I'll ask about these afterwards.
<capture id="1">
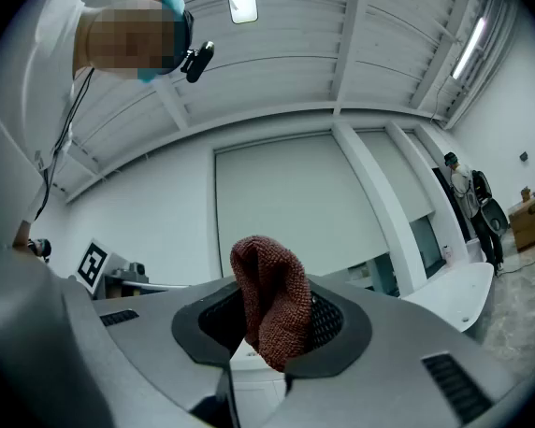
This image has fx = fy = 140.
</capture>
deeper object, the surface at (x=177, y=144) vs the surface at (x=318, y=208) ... surface at (x=177, y=144)
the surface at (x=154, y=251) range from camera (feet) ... 3.4
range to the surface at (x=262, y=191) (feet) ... 4.5
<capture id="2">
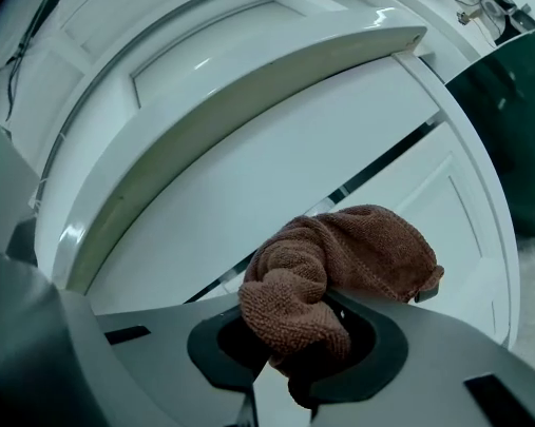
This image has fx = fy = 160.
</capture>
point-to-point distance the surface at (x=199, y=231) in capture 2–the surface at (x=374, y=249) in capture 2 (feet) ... 0.4
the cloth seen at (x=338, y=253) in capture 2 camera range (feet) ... 0.3
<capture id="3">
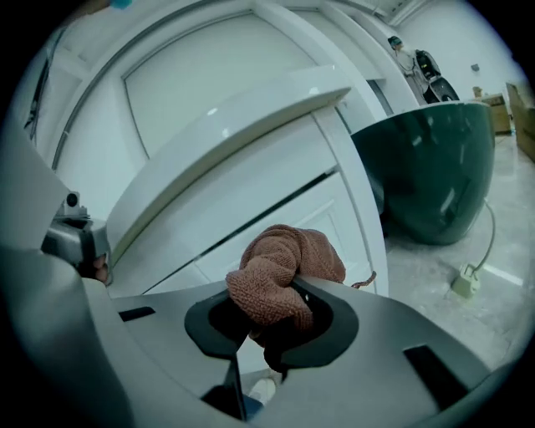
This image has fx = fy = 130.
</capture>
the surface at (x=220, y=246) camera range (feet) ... 0.6
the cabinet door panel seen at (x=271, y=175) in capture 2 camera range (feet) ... 0.4
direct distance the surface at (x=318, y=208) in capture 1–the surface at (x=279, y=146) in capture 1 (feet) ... 2.9
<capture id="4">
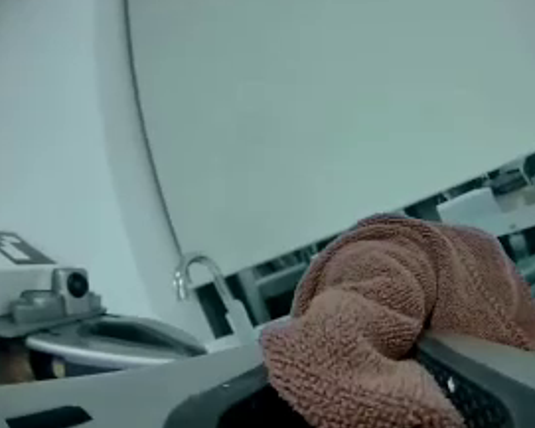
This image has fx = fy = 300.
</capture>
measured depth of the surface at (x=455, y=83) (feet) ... 2.4
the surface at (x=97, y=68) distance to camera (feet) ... 2.8
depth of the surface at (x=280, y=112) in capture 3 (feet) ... 0.4
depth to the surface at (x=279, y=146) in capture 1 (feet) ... 5.1
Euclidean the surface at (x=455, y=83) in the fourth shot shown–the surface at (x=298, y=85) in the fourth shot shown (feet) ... 1.6
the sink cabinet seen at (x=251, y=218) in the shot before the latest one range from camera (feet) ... 0.6
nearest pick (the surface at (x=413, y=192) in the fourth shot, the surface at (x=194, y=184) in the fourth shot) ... surface at (x=413, y=192) in the fourth shot
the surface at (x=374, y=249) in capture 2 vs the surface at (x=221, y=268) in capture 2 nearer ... surface at (x=374, y=249) in capture 2
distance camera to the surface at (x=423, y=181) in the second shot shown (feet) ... 0.3
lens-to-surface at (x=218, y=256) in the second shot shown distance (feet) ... 0.4
